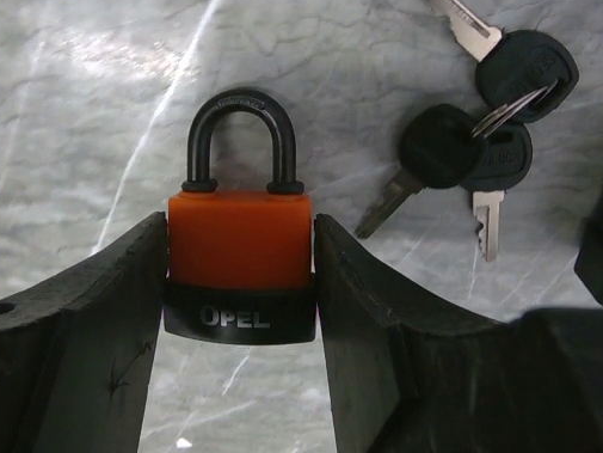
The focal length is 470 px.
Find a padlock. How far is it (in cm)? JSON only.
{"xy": [240, 286], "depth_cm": 12.9}
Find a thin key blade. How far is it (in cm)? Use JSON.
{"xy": [479, 37], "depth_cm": 12.3}
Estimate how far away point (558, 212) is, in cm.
14.8
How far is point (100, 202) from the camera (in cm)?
16.6
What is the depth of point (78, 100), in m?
0.147
